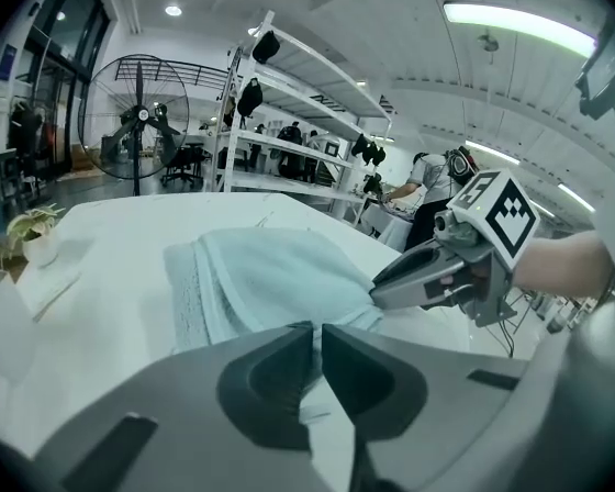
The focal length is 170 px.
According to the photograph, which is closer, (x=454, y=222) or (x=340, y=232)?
(x=454, y=222)

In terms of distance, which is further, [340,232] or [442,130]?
[442,130]

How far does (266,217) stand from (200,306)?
289 millimetres

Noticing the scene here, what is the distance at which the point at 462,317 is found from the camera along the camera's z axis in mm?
204

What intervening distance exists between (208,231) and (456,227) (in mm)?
363

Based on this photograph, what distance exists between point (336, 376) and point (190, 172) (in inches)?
118.90

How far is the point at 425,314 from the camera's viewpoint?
0.667ft

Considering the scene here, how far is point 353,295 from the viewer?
0.167 m

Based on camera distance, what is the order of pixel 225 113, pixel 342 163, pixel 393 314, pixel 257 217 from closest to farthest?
1. pixel 393 314
2. pixel 257 217
3. pixel 225 113
4. pixel 342 163

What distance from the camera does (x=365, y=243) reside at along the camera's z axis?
404mm

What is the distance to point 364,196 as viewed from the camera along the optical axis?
2388 millimetres

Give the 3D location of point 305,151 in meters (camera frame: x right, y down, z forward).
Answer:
(-0.021, -0.870, 1.395)

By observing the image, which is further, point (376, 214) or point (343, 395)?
point (376, 214)

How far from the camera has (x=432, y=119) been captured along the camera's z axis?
2.614 meters

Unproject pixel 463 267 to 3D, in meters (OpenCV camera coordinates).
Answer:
(0.141, 0.020, 0.115)

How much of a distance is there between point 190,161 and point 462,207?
2.789 m

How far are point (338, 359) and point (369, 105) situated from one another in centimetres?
247.3

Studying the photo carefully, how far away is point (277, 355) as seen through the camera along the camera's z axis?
6.8 centimetres

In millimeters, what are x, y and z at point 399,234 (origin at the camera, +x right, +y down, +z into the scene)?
(875, -111, 1452)

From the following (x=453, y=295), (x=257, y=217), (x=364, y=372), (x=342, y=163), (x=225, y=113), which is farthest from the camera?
(x=342, y=163)

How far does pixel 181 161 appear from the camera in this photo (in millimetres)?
1861

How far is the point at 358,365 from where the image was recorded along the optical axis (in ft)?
0.215

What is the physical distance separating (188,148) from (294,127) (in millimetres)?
1642
